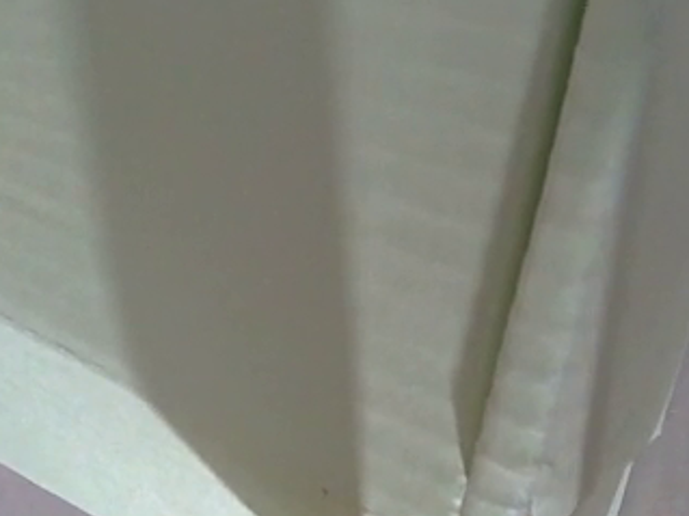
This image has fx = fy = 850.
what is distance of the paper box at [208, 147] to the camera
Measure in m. 0.089 m.
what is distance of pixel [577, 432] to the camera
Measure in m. 0.071 m.
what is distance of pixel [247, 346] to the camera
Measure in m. 0.089 m.
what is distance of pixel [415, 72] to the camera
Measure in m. 0.070 m.
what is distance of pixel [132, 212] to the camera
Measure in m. 0.098 m.
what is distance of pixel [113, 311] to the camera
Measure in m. 0.103 m.
